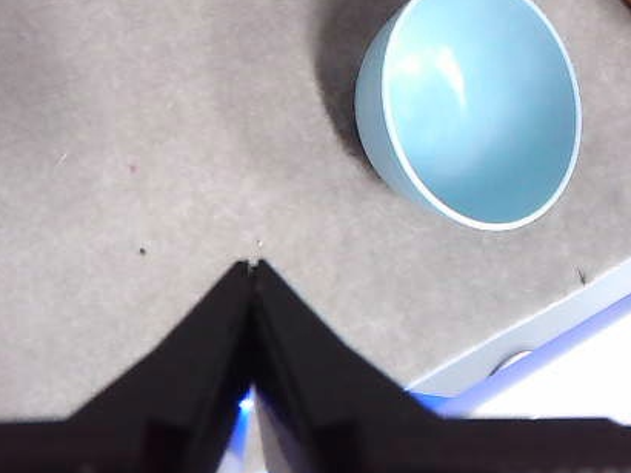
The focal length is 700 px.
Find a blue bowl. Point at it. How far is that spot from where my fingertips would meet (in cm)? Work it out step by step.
Where the fingertips would meet: at (255, 310), depth ≈ 12.3 cm
Blue bowl: at (465, 88), depth ≈ 38.7 cm
Ahead = object depth - fingertip depth = 38.7 - 12.3 = 26.4 cm
Right of the fingertips ≈ 11.8 cm
Down from the fingertips ≈ -6.0 cm
Distance = √(ahead² + right² + down²) = √(26.4² + 11.8² + (-6.0)²) = 29.5 cm
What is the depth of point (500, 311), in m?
0.385
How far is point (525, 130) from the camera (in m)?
0.366
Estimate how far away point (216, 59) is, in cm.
33.1
